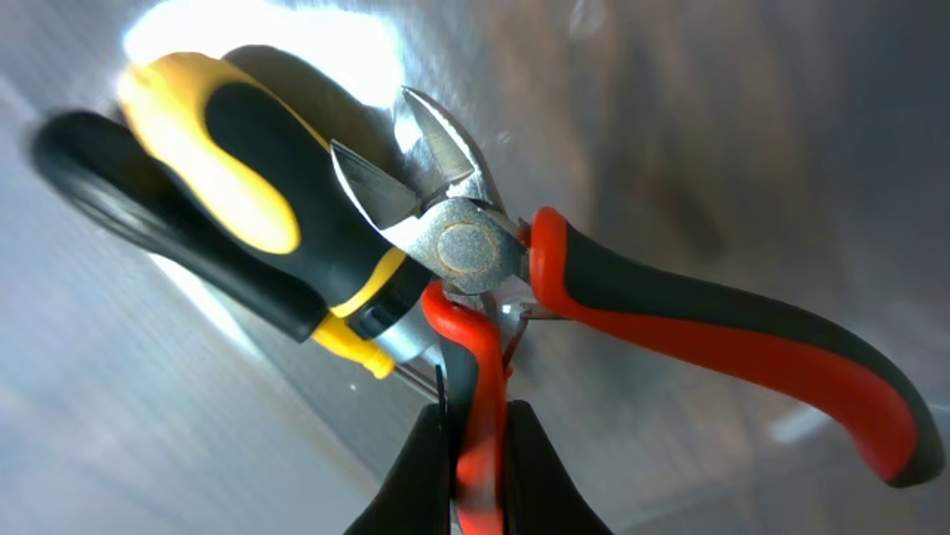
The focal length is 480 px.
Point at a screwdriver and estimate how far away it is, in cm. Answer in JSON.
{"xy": [245, 155], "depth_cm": 9.1}
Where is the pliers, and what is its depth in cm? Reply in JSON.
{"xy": [720, 327], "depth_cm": 7.5}
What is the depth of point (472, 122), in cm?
11.8
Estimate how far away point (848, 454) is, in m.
0.15
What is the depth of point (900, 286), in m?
0.12
